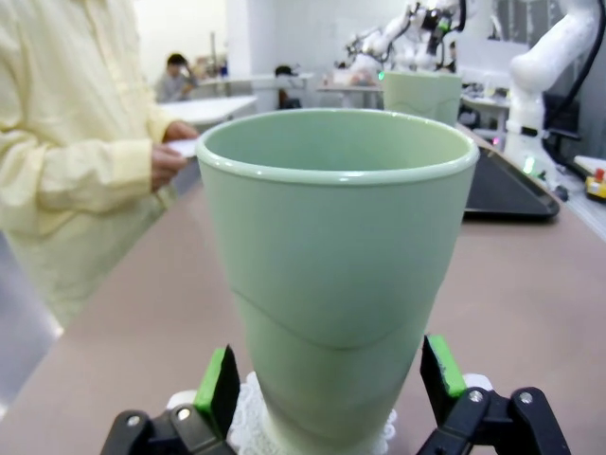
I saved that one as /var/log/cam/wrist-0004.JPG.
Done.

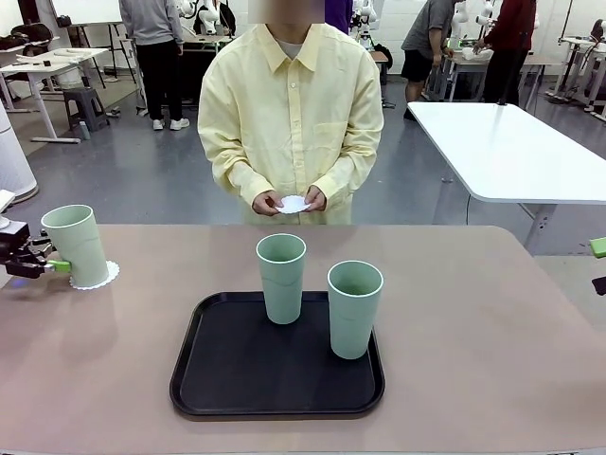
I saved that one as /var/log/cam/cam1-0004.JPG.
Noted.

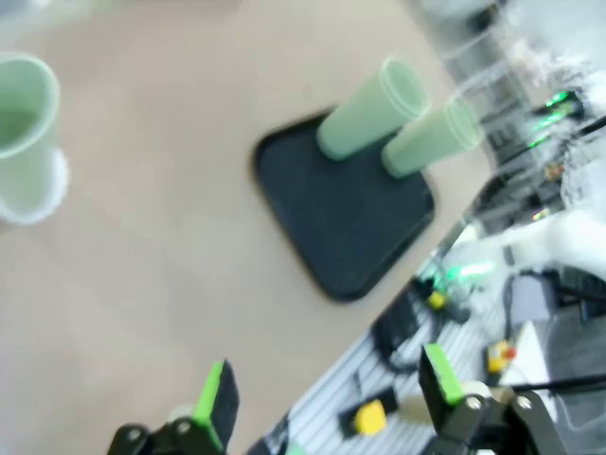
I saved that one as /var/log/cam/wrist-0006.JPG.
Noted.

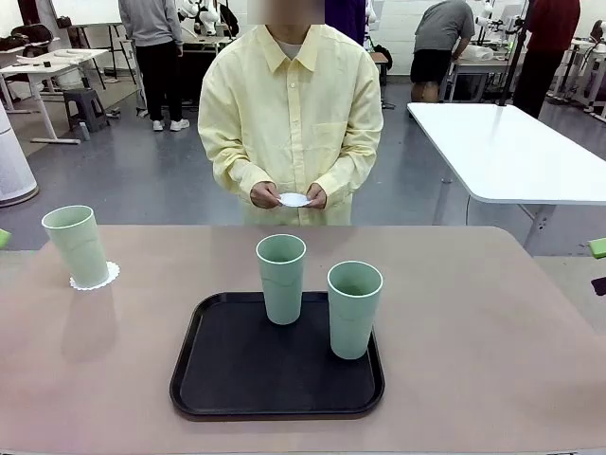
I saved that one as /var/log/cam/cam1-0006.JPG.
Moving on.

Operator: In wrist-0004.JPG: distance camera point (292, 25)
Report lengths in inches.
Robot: 166.3
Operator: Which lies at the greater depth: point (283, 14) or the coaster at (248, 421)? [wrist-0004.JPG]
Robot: point (283, 14)
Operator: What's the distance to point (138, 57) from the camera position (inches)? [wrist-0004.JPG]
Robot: 23.8
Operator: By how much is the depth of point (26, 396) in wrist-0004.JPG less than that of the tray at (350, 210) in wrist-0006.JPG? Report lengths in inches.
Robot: 13.7
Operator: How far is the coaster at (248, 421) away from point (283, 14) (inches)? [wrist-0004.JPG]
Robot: 199.4
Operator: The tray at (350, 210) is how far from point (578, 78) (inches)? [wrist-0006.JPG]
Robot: 80.3
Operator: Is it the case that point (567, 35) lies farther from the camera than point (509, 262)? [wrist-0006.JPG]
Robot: yes
